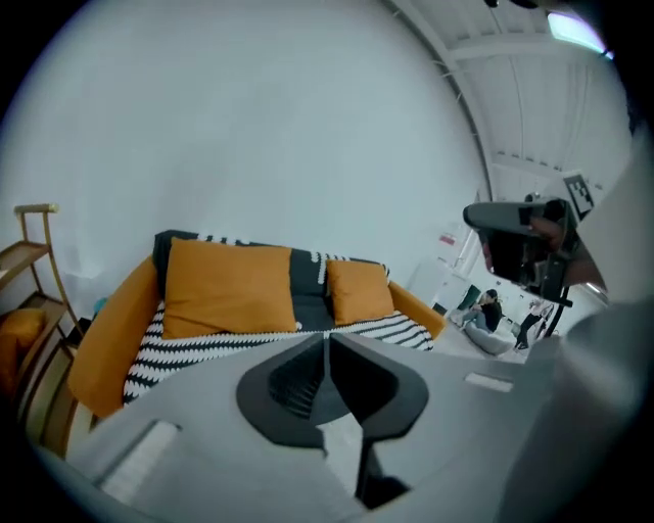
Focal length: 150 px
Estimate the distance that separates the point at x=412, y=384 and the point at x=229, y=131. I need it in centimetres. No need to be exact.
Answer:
88 centimetres
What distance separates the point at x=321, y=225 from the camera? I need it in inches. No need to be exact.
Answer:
36 inches
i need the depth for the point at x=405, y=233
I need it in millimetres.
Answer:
1342 millimetres
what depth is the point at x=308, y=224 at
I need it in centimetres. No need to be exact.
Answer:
87 centimetres
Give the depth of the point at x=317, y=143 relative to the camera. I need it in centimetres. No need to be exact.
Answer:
70 centimetres
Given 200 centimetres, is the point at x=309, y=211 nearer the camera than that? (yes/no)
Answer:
Yes
